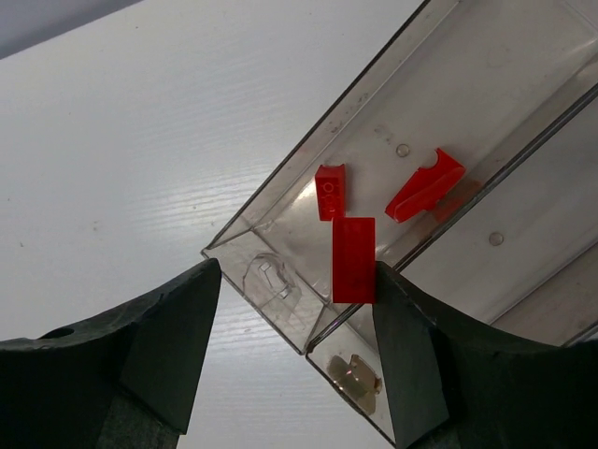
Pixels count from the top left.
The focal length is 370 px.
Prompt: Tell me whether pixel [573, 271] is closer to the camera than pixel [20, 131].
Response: Yes

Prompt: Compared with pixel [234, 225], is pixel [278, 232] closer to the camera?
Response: No

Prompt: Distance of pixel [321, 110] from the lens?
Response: Somewhere near 23.2 cm.

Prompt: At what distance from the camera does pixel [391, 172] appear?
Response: I'd estimate 22.9 cm.

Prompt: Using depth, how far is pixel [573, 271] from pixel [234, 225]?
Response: I'd say 19.6 cm.

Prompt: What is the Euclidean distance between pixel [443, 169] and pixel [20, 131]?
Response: 31.8 cm or so.

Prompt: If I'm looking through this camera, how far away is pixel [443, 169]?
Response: 20.5 cm, roughly.

